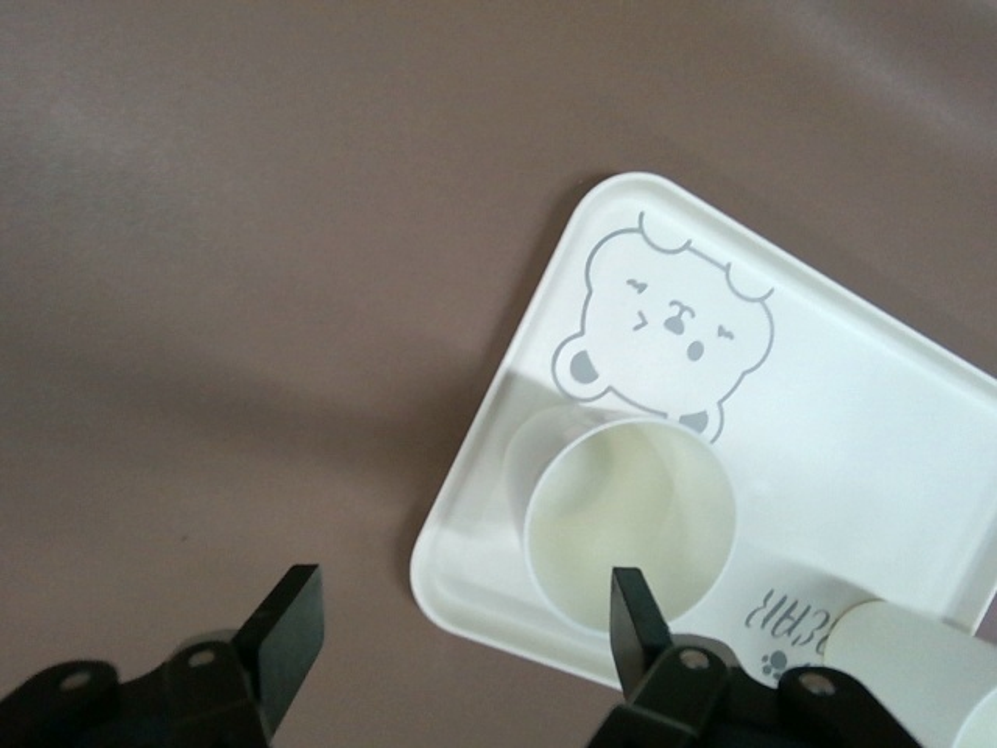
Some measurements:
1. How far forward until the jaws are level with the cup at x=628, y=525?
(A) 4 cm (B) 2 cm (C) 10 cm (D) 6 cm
C
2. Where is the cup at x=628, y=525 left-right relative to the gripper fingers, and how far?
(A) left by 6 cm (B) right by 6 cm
B
